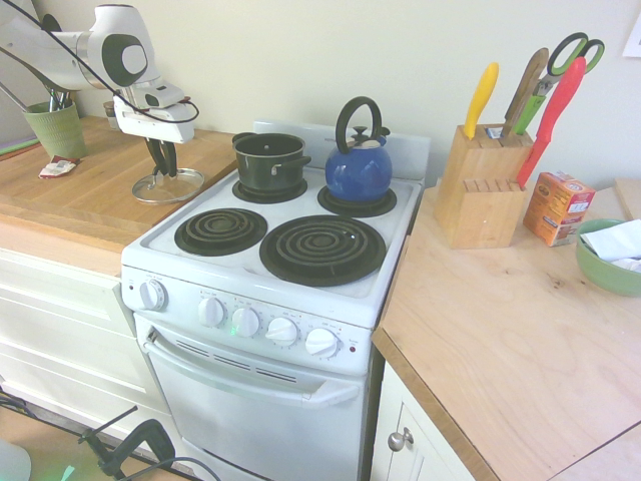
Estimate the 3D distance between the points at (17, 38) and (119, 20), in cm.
16.3
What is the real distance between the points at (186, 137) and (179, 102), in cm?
7.1
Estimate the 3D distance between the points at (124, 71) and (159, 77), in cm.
12.3
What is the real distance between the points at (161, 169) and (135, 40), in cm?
29.5
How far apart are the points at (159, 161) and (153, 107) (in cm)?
15.2
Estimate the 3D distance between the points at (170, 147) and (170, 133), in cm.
5.6
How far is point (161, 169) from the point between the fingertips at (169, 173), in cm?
1.9
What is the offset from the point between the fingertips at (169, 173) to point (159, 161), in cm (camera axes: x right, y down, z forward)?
-1.7, -2.5, -1.7
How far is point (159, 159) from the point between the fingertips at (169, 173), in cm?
3.8
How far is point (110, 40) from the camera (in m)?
0.66
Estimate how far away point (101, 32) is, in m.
0.66
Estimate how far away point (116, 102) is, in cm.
85.1
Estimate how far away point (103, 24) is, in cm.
67.7
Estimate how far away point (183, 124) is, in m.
0.81
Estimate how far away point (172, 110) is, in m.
0.79
